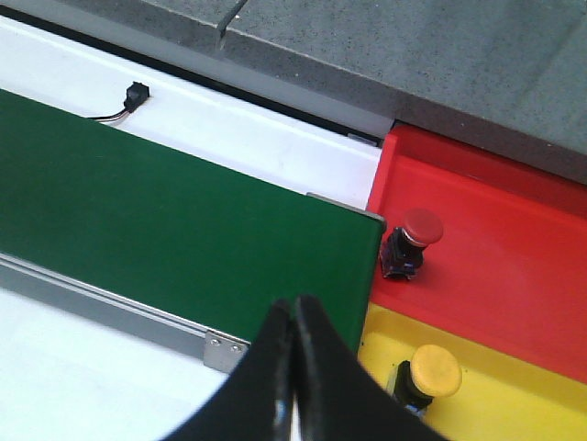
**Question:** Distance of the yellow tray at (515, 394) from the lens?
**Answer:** around 41.2 centimeters

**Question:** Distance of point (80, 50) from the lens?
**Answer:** around 58.1 centimeters

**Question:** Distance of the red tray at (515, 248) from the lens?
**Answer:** around 52.2 centimeters

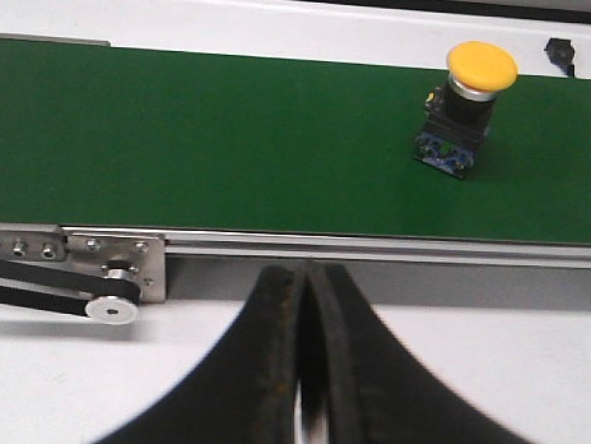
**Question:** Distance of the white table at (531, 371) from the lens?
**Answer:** around 38.4 centimeters

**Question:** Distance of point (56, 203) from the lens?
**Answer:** around 33.2 centimeters

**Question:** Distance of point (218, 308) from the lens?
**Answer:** around 38.4 centimeters

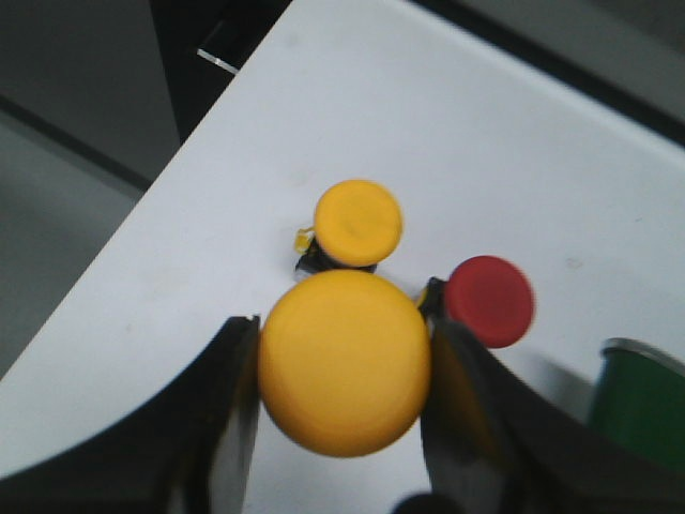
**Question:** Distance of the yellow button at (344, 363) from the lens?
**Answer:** around 11.2 centimeters

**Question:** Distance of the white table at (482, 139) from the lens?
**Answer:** around 33.4 centimeters

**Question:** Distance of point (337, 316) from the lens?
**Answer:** around 11.6 centimeters

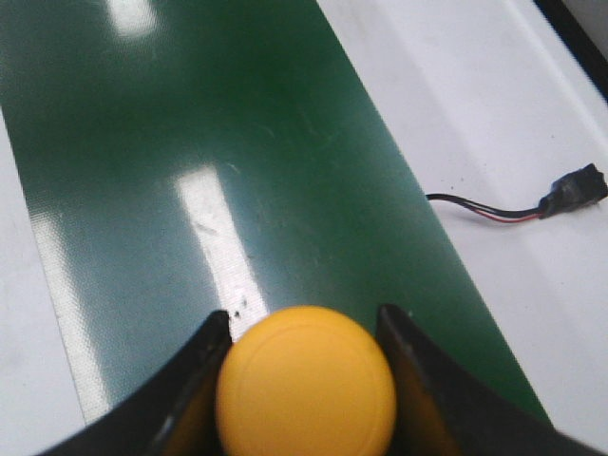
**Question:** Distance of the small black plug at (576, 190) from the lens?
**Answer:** around 26.6 centimeters

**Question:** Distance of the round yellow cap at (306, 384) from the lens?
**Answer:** around 9.2 centimeters

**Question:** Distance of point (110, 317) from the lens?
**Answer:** around 17.0 centimeters

